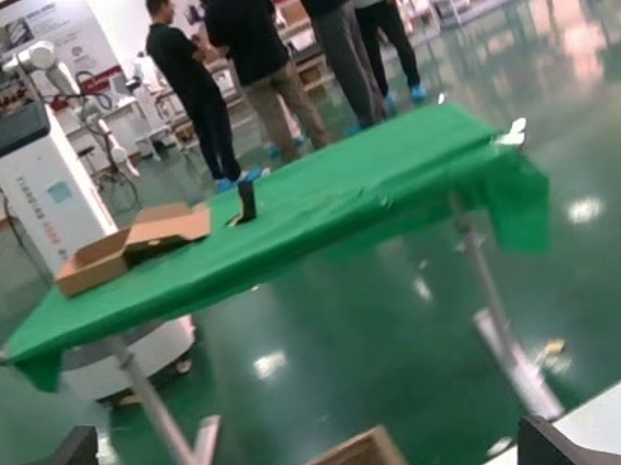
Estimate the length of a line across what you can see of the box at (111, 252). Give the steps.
Actual span ≈ 43.1 cm
Opposite edges: (56, 279), (206, 208)
Span in pixels = √((206 - 56)² + (279 - 208)²) = 166 px
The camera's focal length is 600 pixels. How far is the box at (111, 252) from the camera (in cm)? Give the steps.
Depth = focal length × actual span / span in pixels = 600 × 43.1 / 166 = 155.8 cm
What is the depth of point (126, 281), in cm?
140.1
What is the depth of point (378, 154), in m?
1.40
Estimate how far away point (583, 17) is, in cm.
471.1
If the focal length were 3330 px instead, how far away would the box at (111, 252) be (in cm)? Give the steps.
Depth = focal length × actual span / span in pixels = 3330 × 43.1 / 166 = 864.6 cm
